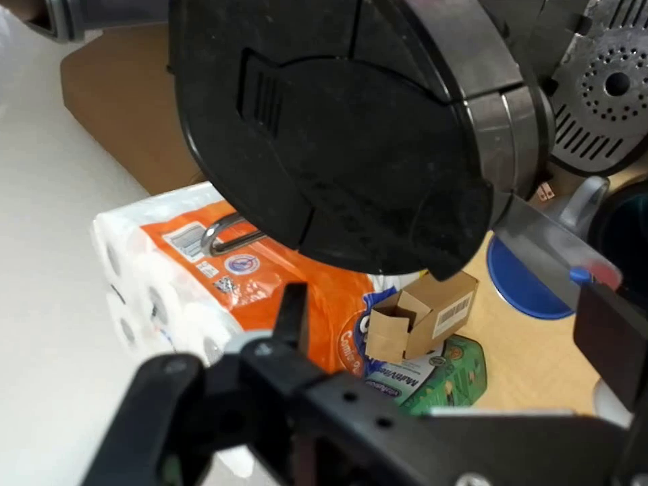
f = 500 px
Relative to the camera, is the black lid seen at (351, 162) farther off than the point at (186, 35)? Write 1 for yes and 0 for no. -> 0
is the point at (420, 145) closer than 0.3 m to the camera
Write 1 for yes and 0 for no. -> 1
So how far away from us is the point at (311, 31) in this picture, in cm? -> 19.5
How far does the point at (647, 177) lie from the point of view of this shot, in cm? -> 33.9
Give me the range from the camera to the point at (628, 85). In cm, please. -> 35.3
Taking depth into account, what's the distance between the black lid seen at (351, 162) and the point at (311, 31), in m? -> 0.054
